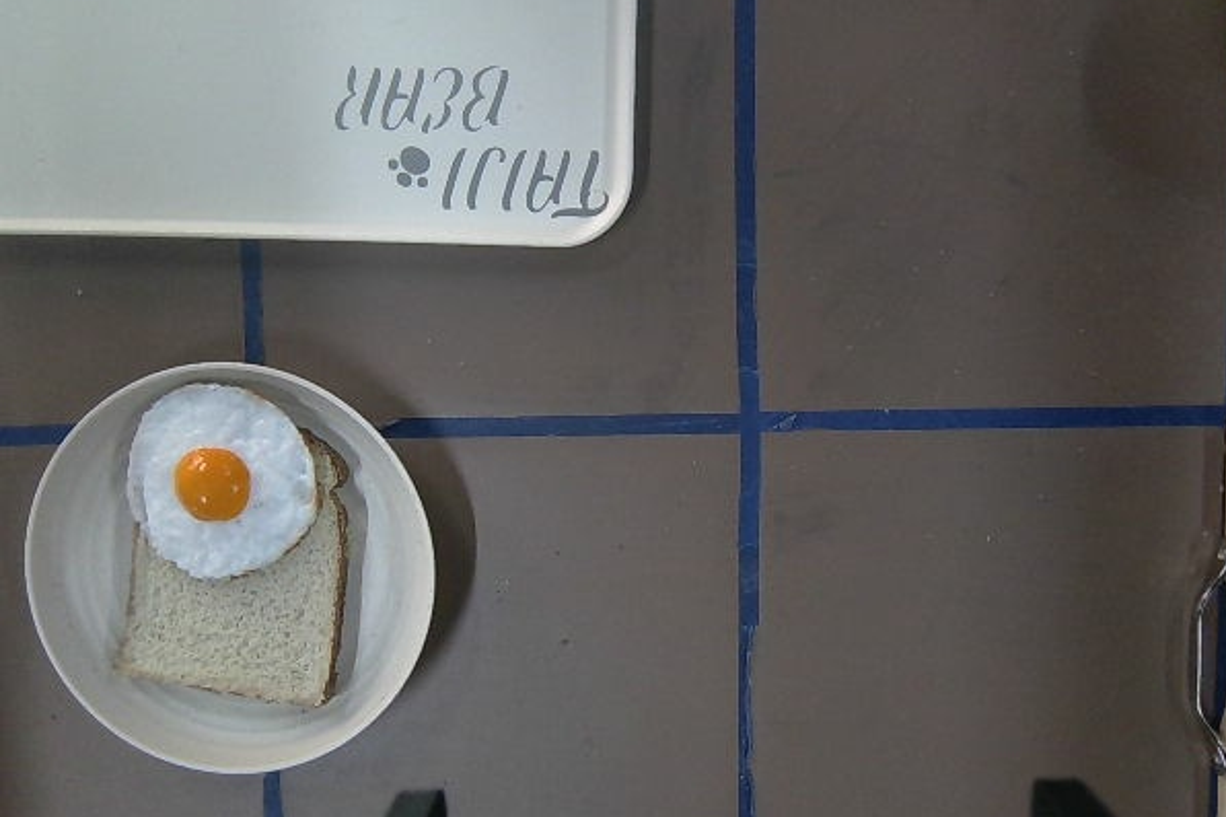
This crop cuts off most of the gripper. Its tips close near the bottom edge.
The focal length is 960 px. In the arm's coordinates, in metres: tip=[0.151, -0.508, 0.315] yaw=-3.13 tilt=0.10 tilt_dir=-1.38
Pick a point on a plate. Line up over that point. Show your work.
Plate: pixel (79, 523)
Where the gripper would land: (701, 569)
Offset right in the image ≈ -0.303 m
Offset up in the image ≈ 0.031 m
Image right, in the arm's axes = (cos(yaw), sin(yaw)) = (cos(-3.13), sin(-3.13)) = (-1.000, -0.012)
Image up, in the arm's axes = (-sin(yaw), cos(yaw)) = (0.012, -1.000)
Move = offset right × image right + offset up × image up = -0.303 × (-1.000, -0.012) + 0.031 × (0.012, -1.000) = (0.303, -0.027) m
Goal = tip + move = (0.151, -0.508) + (0.303, -0.027) = (0.454, -0.535) m
Length of the move = √(0.303² + (-0.027)²) = 0.304 m
Lined up before moving (within 0.02 m)? 0.304 ≥ 0.02, so no
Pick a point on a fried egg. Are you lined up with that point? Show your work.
Fried egg: pixel (221, 470)
Where the gripper would land: (701, 569)
Offset right in the image ≈ -0.222 m
Offset up in the image ≈ 0.056 m
Image right, in the arm's axes = (cos(yaw), sin(yaw)) = (cos(-3.13), sin(-3.13)) = (-1.000, -0.012)
Image up, in the arm's axes = (-sin(yaw), cos(yaw)) = (0.012, -1.000)
Move = offset right × image right + offset up × image up = -0.222 × (-1.000, -0.012) + 0.056 × (0.012, -1.000) = (0.223, -0.053) m
Goal = tip + move = (0.151, -0.508) + (0.223, -0.053) = (0.374, -0.561) m
Length of the move = √(0.223² + (-0.053)²) = 0.229 m
Lined up (within 0.02 m)? 0.229 ≥ 0.02, so no
